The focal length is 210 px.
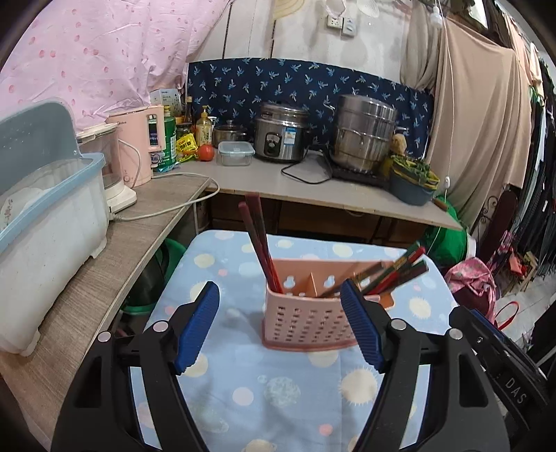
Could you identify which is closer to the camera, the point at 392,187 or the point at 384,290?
the point at 384,290

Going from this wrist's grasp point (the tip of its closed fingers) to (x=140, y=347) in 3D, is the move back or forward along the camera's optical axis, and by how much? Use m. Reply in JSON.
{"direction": "back", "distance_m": 0.072}

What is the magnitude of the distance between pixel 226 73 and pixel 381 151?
89.8 cm

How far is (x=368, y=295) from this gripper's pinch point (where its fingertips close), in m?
0.156

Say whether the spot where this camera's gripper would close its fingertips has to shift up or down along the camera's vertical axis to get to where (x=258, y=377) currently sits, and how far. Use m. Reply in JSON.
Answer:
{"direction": "down", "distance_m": 0.186}

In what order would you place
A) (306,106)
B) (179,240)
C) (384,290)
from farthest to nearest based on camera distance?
(306,106) → (179,240) → (384,290)

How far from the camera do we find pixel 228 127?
100.4 cm

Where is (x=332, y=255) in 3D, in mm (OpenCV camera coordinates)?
(130, 71, 505)

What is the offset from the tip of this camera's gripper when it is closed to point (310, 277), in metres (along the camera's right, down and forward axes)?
(0.044, 0.036, 0.153)

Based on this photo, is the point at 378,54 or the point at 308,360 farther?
the point at 378,54

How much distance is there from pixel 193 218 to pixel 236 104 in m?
0.741

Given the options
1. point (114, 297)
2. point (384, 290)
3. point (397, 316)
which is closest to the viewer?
point (384, 290)

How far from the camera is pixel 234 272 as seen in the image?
430mm

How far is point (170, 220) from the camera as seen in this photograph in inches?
17.40

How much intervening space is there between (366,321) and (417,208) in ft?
2.906

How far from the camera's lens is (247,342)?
11.86 inches

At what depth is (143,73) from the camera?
601mm

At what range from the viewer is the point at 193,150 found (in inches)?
34.80

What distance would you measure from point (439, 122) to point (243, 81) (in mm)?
1106

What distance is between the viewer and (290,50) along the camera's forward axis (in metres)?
0.919

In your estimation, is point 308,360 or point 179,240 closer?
point 308,360

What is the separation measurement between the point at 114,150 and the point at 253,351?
1.906 feet

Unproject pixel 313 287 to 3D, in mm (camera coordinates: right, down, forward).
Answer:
(47, 83, 277)

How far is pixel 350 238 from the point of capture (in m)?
0.892

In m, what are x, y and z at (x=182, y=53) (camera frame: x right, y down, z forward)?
(-0.482, -0.862, 0.727)

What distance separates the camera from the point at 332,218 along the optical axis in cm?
81.5

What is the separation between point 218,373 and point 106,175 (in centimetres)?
55.4
